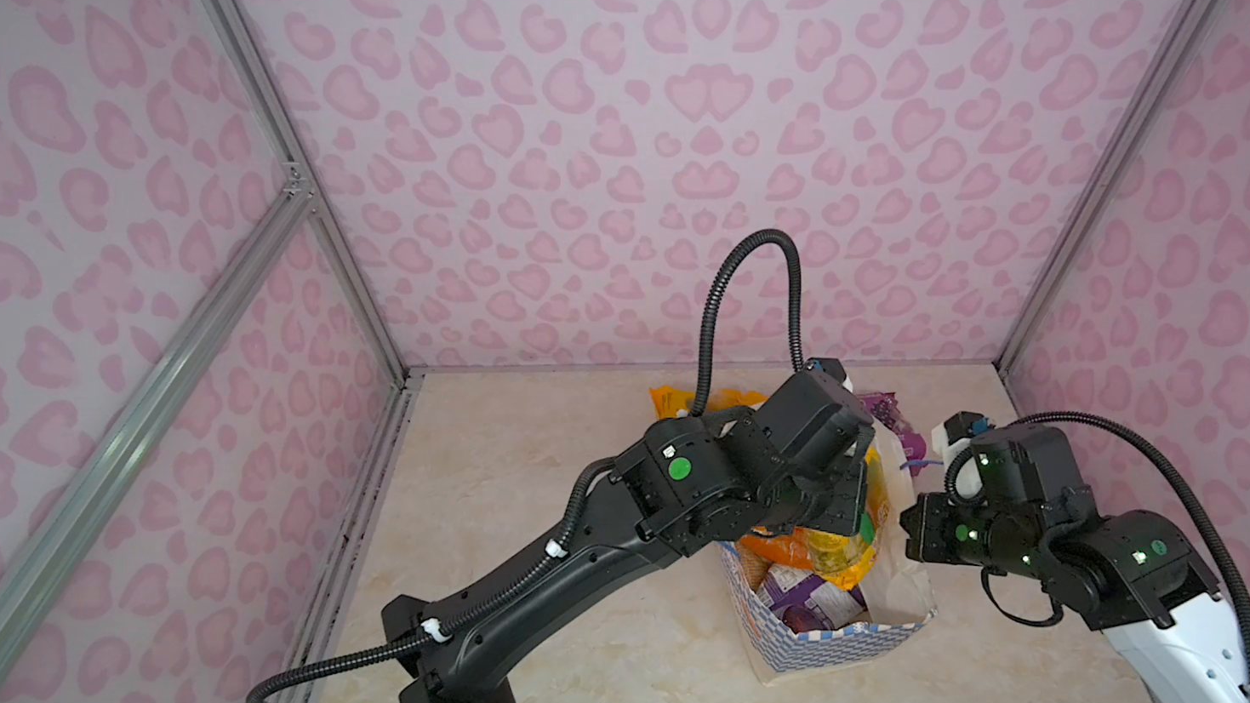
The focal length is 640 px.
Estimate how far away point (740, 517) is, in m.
0.42
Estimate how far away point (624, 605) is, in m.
0.93
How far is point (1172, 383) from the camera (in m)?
0.89
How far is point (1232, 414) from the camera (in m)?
0.80
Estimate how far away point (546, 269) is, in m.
1.09
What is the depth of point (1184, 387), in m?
0.87
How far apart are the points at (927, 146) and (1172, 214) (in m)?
0.34
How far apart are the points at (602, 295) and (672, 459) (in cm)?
77.7
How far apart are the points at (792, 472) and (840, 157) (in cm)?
69.2
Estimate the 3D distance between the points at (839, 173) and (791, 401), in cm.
68.5
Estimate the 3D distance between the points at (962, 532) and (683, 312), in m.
0.70
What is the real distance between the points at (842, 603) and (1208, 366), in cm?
56.4
